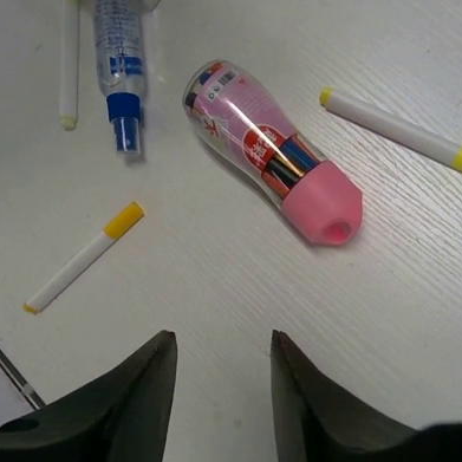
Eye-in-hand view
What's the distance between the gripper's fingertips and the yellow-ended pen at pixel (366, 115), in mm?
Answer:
204
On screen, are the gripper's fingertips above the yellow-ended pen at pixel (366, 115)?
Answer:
no
